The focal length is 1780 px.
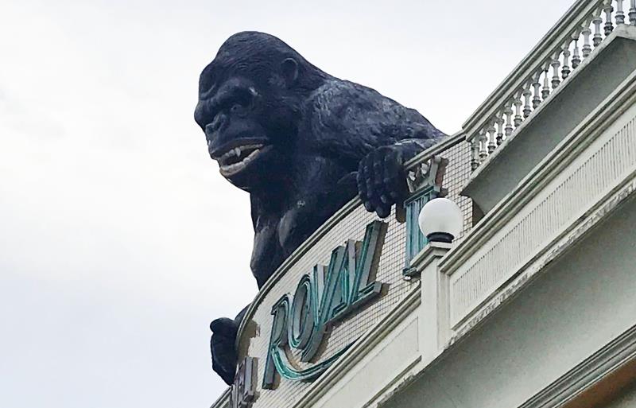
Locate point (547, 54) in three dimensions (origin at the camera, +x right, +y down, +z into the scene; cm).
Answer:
(208, -135, 1606)

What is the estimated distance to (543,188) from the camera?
1291 centimetres

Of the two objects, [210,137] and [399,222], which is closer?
[399,222]

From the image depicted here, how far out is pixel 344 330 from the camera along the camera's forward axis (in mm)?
19062

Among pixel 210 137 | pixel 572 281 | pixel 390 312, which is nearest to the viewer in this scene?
pixel 572 281

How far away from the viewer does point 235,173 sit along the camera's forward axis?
878 inches

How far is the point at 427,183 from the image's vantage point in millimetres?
18562

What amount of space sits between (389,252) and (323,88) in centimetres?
400

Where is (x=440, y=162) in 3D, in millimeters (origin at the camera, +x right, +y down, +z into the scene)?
(1262, -428, 18359)

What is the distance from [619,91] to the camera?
12070 mm

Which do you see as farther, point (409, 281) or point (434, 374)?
point (409, 281)

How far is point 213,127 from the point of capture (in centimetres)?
2248

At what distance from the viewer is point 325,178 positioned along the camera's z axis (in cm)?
2125

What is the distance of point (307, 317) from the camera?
2003cm

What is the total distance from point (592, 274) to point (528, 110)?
4.60m

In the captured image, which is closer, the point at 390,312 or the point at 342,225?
the point at 390,312

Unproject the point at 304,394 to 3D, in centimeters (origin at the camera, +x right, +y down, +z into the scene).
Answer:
(-12, 180, 1684)

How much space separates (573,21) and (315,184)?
20.7ft

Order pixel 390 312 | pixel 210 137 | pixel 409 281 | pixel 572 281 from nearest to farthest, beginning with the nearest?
pixel 572 281, pixel 390 312, pixel 409 281, pixel 210 137

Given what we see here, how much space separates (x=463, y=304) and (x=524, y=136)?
9.68 ft

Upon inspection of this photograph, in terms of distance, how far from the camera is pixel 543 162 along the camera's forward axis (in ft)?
42.3

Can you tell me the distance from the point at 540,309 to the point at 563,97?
3531mm

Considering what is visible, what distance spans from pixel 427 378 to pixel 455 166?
4549 mm
